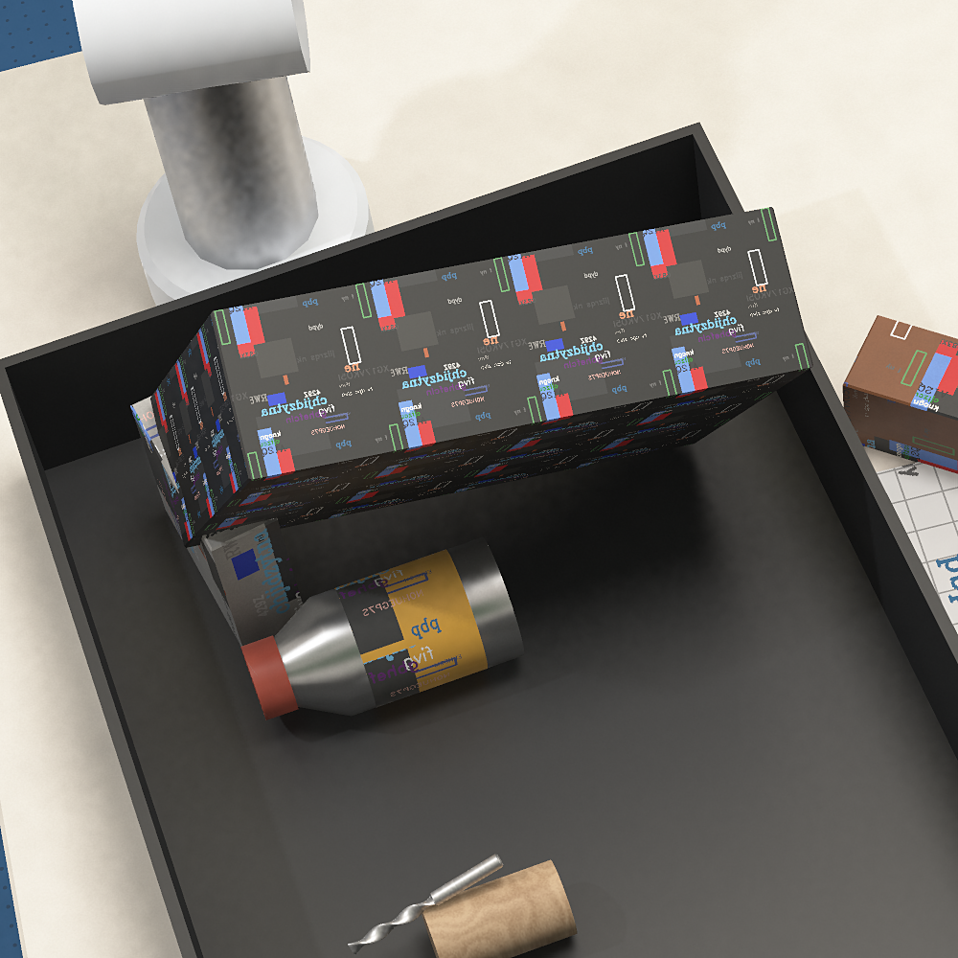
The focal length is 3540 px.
What depth does the camera see the bottle at [389, 635] at? A rough figure will do. Answer: 1.3m.
Along the viewing direction, how far away is the cylinder at [502, 916]? A rough figure will do. Answer: 1.3m.
Which of these is closer to the viewer: the box at [477, 374] or pixel [811, 310]? Answer: The box at [477, 374].
distance camera pixel [221, 519]
A rough figure will do. Answer: 1.3m.
What's the z-distance of pixel [786, 909] from the camera? A rough figure will do. Answer: 1.3m.
Compute the depth of pixel [201, 414] in camera coordinates. A rough figure will do. Answer: 1.3m.
